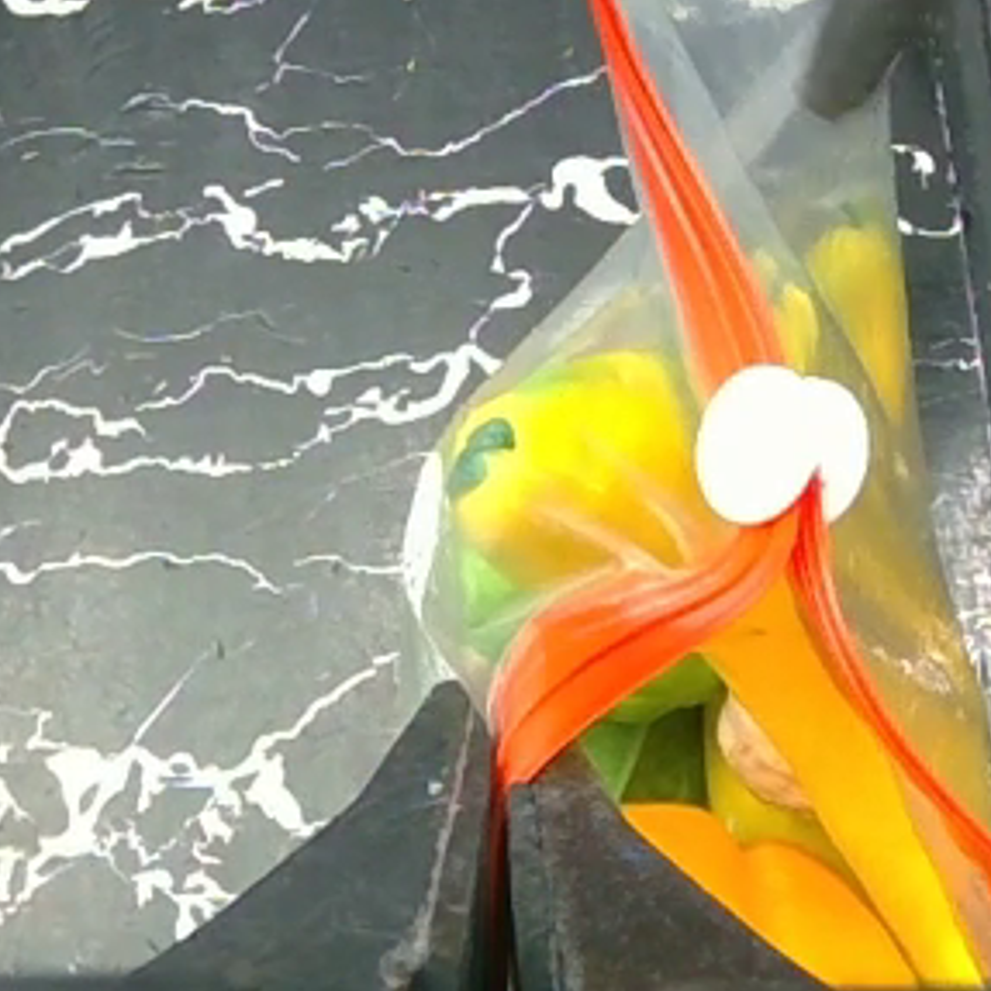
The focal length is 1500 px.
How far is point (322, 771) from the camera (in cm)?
37.9
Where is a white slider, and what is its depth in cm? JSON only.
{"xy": [782, 447], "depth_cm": 15.4}
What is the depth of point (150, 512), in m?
0.404
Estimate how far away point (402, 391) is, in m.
0.404
